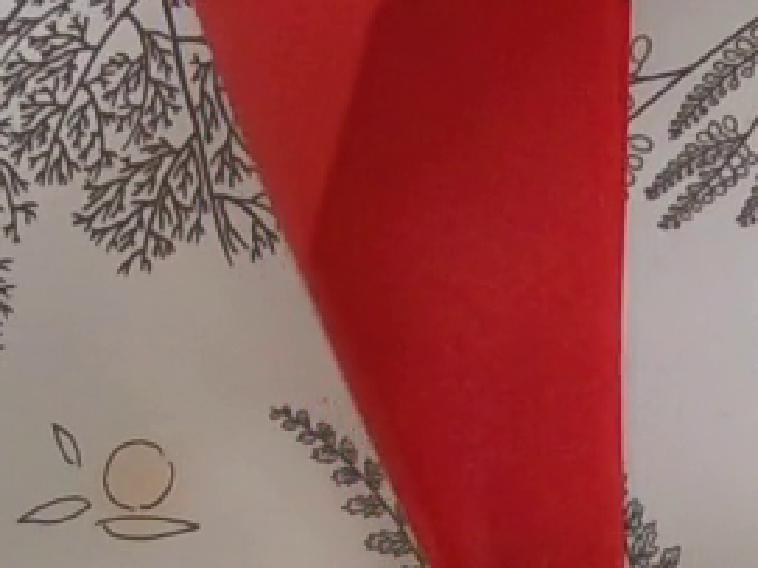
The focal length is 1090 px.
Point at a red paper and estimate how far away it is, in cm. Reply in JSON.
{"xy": [412, 6], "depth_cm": 10.5}
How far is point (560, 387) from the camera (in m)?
0.103
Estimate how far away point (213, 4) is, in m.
0.110
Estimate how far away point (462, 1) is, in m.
0.105
